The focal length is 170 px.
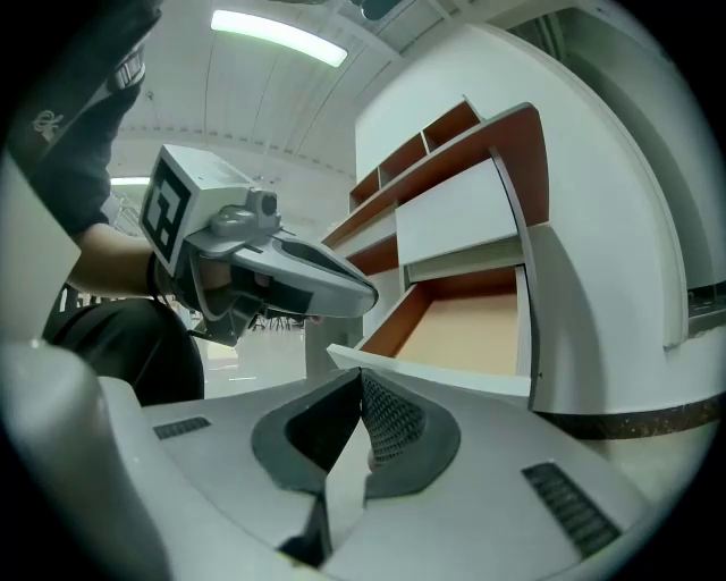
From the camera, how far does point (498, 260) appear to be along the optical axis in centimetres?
20.5

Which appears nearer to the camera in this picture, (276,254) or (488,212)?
(276,254)

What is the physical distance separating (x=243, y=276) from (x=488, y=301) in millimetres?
321

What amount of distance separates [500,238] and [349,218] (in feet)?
1.156

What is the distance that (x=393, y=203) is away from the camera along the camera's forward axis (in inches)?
14.24

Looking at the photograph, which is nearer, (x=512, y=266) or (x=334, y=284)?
(x=334, y=284)

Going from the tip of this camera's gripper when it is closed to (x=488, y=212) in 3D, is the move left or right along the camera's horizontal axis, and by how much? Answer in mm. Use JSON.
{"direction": "right", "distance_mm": 178}

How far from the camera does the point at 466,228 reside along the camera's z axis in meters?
0.218

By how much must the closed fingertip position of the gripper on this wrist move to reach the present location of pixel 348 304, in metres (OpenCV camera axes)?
(-0.002, -0.040, 0.004)

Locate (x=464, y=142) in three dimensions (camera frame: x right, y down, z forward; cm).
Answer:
(15.2, -21.2, 18.6)

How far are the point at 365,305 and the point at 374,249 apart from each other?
0.336 m

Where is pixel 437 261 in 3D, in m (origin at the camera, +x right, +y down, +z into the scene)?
(0.132, -0.041, 0.285)

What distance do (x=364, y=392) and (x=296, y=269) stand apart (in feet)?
0.274

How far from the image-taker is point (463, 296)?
285mm

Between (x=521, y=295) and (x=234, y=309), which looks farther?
(x=521, y=295)

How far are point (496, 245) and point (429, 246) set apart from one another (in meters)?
0.104

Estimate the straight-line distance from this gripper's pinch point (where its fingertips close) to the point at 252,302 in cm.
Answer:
8.3

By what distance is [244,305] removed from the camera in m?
0.114

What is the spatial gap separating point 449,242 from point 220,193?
0.277 meters

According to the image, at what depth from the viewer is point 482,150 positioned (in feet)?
0.625

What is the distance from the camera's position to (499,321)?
0.205m

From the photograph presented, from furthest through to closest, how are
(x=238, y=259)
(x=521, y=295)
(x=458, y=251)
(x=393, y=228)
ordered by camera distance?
(x=393, y=228)
(x=458, y=251)
(x=521, y=295)
(x=238, y=259)

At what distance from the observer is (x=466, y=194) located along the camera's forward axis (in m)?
0.214

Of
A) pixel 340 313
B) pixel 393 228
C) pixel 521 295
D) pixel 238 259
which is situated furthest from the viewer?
pixel 393 228

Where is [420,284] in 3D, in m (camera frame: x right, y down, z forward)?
(0.112, -0.002, 0.318)

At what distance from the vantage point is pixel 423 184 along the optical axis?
0.296 metres
